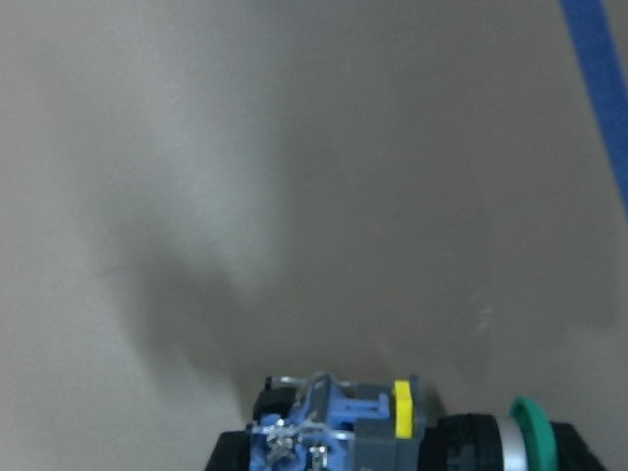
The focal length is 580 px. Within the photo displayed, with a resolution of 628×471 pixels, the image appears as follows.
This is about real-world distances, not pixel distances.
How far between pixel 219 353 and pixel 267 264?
0.032 metres

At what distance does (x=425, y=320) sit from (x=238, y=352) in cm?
5.8

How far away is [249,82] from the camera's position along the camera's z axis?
16.2cm

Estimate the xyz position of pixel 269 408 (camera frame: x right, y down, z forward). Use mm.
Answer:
(-12, 46, 154)

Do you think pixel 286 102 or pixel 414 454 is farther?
pixel 286 102

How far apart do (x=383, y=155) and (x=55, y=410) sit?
0.415 feet

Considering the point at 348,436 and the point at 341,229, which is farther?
the point at 341,229

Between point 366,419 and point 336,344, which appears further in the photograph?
point 336,344

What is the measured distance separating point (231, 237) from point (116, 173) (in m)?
0.037

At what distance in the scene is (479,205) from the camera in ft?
0.538

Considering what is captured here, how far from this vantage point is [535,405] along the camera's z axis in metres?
0.151

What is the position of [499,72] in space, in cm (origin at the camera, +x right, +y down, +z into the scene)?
(5.1, -4.5, 15.8)

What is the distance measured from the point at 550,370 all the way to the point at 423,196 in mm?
67

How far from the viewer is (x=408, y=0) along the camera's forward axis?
0.156 meters

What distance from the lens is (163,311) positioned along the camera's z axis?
6.87 inches

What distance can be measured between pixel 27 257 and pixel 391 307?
0.349 ft

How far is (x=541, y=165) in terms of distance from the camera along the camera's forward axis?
161 mm

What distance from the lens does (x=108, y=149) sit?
16.6 centimetres

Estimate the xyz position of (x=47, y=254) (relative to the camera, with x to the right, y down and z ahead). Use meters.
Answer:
(-0.076, 0.005, 0.170)

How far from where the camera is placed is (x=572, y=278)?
6.54 inches

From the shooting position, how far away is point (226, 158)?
16.5 cm
